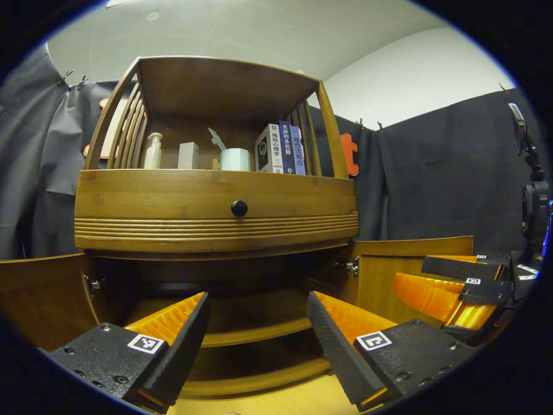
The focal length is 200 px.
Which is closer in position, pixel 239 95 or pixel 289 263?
pixel 239 95

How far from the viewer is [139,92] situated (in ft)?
1.333

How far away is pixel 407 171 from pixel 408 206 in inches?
9.30

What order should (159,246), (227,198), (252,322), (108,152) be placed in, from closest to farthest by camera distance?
(159,246) → (227,198) → (252,322) → (108,152)

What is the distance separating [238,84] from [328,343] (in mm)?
669

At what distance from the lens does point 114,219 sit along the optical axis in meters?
0.210

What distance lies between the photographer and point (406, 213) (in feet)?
3.126

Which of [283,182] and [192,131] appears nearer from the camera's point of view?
[283,182]

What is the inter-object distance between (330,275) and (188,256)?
0.356 meters

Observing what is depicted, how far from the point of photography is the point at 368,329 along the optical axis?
0.254 feet

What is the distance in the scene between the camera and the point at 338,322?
0.303 feet

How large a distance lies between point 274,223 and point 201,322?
0.715 feet

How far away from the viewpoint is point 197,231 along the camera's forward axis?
0.851 feet

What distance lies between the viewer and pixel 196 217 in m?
0.262

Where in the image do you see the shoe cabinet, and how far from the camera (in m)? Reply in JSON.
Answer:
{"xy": [214, 211], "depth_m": 0.274}

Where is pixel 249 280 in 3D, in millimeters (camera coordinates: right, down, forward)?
(-86, 277, 620)

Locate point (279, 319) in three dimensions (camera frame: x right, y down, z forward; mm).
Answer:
(15, 299, 398)

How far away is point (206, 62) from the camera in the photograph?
0.370 metres
